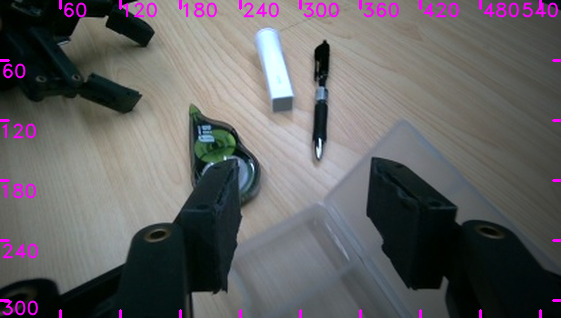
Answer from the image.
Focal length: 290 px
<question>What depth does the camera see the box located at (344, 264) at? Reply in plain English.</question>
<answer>The camera is separated from the box located at (344, 264) by 18.5 cm.</answer>
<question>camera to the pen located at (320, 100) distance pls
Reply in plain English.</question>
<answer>The camera's distance to the pen located at (320, 100) comes out to 24.9 cm.</answer>
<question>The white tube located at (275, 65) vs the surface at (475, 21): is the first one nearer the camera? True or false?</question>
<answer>True.</answer>
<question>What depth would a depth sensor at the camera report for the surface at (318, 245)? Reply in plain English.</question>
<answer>The depth of the surface at (318, 245) is 19.1 cm.</answer>
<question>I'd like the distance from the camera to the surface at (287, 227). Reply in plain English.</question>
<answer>The depth of the surface at (287, 227) is 19.8 cm.</answer>
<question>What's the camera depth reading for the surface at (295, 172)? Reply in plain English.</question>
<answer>The estimated depth of the surface at (295, 172) from the camera is 22.1 cm.</answer>
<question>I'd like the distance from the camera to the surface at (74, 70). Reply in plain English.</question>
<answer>The surface at (74, 70) sits 21.1 cm from the camera.</answer>
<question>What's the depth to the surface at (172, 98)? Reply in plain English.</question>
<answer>The estimated depth of the surface at (172, 98) from the camera is 26.3 cm.</answer>
